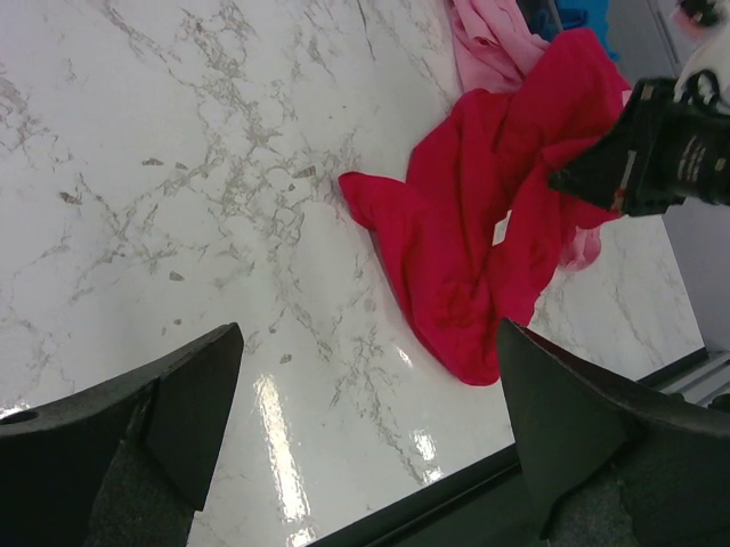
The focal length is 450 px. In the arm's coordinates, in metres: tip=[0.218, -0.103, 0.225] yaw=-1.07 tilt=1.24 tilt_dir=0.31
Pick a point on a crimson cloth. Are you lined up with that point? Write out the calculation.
Crimson cloth: pixel (485, 164)
Spot straight below the gripper: (227, 381)
Error right in the image: about 0.252 m
Error up in the image: about 0.242 m
Image right, in the arm's axes = (cos(yaw), sin(yaw)) = (cos(-1.07), sin(-1.07)) = (0.480, -0.877)
Image up, in the arm's axes = (-sin(yaw), cos(yaw)) = (0.877, 0.480)
Move = error right * image right + error up * image up = 0.252 * (0.480, -0.877) + 0.242 * (0.877, 0.480) = (0.333, -0.105) m
New position = tip + move = (0.218, -0.103) + (0.333, -0.105) = (0.551, -0.208) m
Distance to move = sqrt(0.333^2 + (-0.105)^2) = 0.349 m
Lined up (within 0.02 m)? 0.349 >= 0.02, so no
